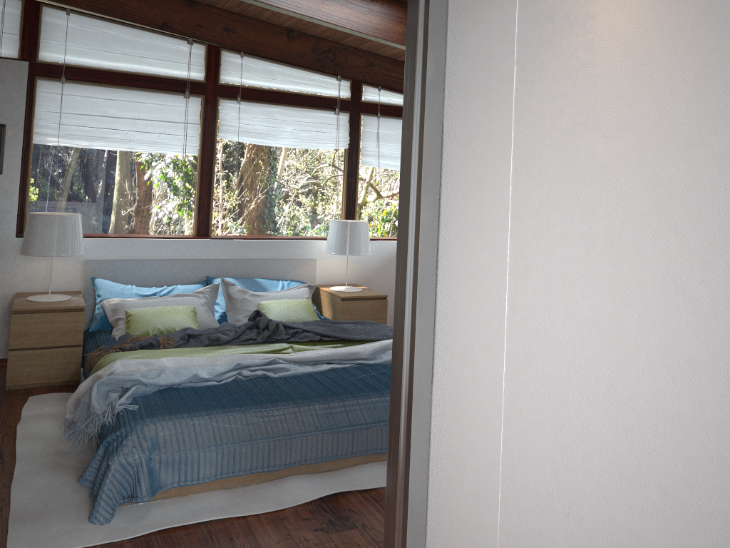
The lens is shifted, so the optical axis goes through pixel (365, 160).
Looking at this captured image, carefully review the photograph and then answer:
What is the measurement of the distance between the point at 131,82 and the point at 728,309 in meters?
4.90

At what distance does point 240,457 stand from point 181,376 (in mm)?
602

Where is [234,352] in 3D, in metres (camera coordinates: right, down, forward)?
(-0.76, 1.12, 3.62)

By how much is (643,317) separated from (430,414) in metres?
0.60

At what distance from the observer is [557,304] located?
3.38 feet

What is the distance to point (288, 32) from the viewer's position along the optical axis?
18.6 feet

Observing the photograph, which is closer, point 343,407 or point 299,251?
point 343,407

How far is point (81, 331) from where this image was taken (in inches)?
161

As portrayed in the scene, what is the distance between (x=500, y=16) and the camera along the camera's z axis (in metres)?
1.21

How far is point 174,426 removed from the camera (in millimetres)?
2749

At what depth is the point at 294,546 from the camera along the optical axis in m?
2.36

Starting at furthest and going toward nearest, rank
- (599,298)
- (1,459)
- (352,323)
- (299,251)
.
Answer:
(299,251) > (352,323) > (1,459) > (599,298)

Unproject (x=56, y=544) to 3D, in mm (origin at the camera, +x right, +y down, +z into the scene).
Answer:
(-1129, 1401, 2277)

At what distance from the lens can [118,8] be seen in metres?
5.00

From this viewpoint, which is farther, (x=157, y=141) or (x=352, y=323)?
(x=157, y=141)

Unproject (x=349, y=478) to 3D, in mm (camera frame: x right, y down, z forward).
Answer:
(-72, 1483, 2909)

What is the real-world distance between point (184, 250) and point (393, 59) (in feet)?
8.81

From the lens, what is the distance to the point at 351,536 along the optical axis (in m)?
2.44

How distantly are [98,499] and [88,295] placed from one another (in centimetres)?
247

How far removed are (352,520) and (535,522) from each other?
1.79 metres

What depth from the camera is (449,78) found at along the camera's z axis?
1.35m

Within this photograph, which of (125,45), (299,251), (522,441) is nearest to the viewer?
(522,441)
